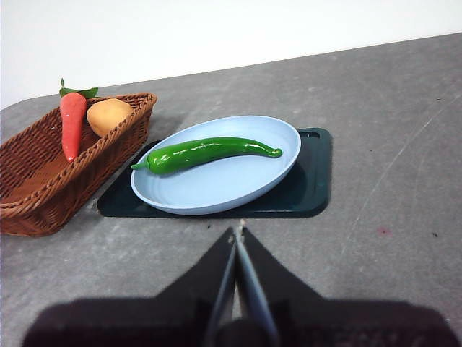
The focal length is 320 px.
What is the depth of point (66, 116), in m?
0.493
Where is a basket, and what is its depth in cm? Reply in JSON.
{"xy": [44, 188], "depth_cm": 32.3}
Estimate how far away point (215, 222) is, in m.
0.325
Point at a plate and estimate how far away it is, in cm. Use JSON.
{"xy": [221, 184], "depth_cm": 36.5}
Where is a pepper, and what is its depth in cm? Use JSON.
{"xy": [174, 158], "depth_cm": 38.5}
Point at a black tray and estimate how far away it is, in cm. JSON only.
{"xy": [302, 194], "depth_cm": 32.0}
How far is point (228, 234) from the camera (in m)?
0.119
